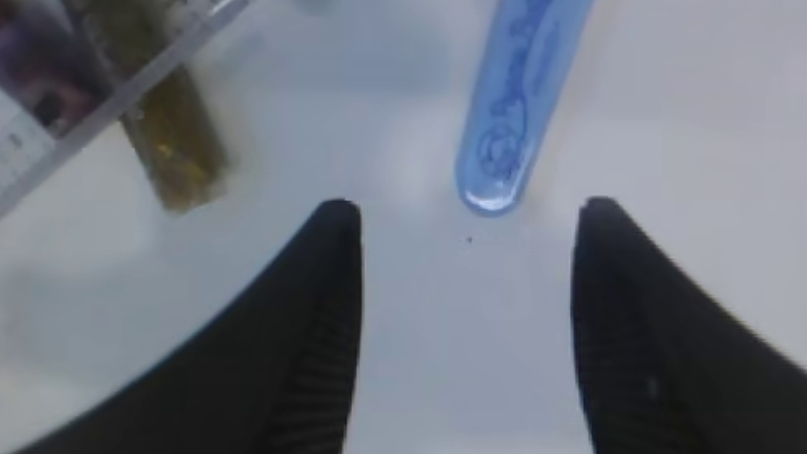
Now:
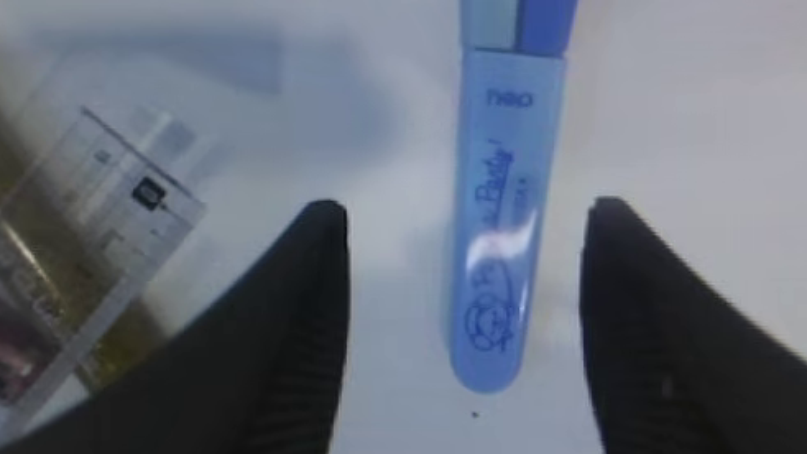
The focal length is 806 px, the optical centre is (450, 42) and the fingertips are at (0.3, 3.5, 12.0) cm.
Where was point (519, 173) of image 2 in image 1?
[555, 16]
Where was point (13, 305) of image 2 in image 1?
[78, 46]
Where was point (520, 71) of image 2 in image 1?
out of view
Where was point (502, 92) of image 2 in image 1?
out of view
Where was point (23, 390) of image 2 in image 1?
[72, 126]
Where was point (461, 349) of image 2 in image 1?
[469, 166]
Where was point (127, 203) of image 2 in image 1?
out of view
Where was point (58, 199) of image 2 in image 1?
out of view
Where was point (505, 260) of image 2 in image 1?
[526, 96]
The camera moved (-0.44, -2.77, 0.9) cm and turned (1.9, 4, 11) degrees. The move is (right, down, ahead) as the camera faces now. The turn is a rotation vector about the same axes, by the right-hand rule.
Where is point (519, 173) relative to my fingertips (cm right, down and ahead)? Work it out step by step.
Same point in image 1: (555, 16)
Lens distortion: small
Corrected for the turn = (555, 16) rotated by (-1.9, -4, -11) degrees = (494, 29)
Disparity in y = 29 − 173 = -144 px
Pixels from centre = 29 − 42 = -13 px
Depth = (focal length × move down − pixels from centre × move ahead) ÷ disparity = (806 × (-2.77) − (-13) × 0.9) ÷ (-144) = (-2232.62 − (-11.7)) ÷ (-144) = -2220.92 ÷ (-144) = 15.4 cm
Right of the camera = (x − centre x) × depth ÷ focal length = (519 − 450) × 15.4 ÷ 806 = 1.3 cm
Down from the camera = (y − centre y) × depth ÷ focal length = (173 − 42) × 15.4 ÷ 806 = 2.5 cm
From the fingertips = (right, down, depth) − fingertips = (1.3, 2.5, 15.4) − (0.3, 3.5, 12.0) = (1.0, -1.0, 3.4) cm
Is that point where the fingertips would close? no
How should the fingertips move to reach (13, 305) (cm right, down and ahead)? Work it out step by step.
Same point in image 1: (78, 46)
Lens distortion: small
Corrected for the turn = (78, 46) rotated by (-1.9, -4, -11) degrees = (17, 152)
Disparity in y = 152 − 305 = -153 px
Pixels from centre = 152 − 42 = 110 px
Depth = (focal length × move down − pixels from centre × move ahead) ÷ disparity = (806 × (-2.77) − 110 × 0.9) ÷ (-153) = (-2232.62 − 99) ÷ (-153) = -2331.62 ÷ (-153) = 15.2 cm
Right of the camera ≈ -8.1 cm
Down from the camera ≈ 4.9 cm
From the fingertips = (right, down, depth) − fingertips = (-8.1, 4.9, 15.2) − (0.3, 3.5, 12.0) = (-8.4, 1.4, 3.2) cm
Is that point where the fingertips would close? no
